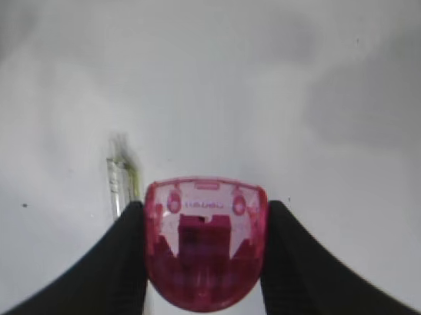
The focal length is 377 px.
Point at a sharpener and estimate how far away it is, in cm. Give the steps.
Pixel: (204, 241)
Endpoints: (206, 177), (206, 312)
Size in the image = 312 − 177 = 135 px
Real size ≈ 4.0 cm
Depth = focal length × real size ÷ size in the image = 377 × 4.0 ÷ 135 = 11.2 cm
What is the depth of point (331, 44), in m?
0.207
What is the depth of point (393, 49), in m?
0.204
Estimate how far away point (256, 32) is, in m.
0.210
